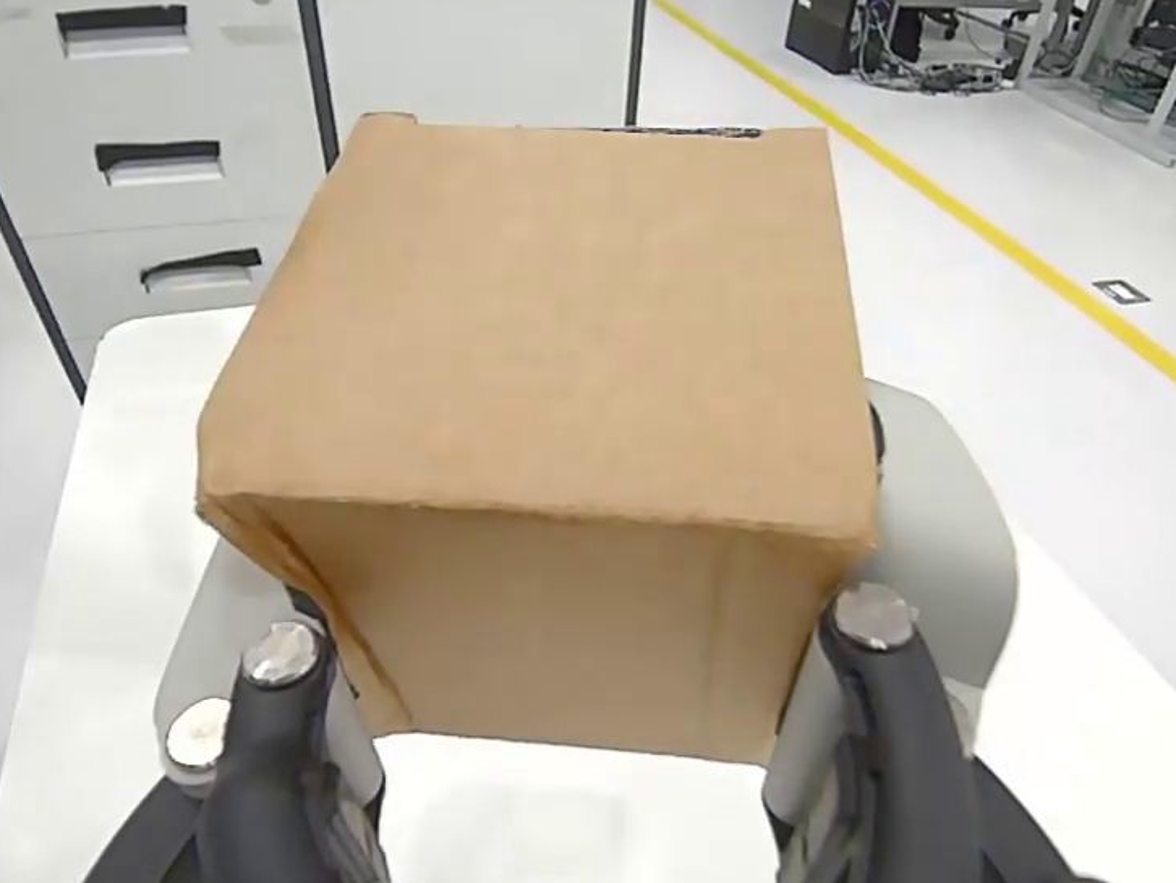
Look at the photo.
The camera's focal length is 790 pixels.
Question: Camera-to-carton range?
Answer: 0.099 m

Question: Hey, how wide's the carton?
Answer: 0.080 m

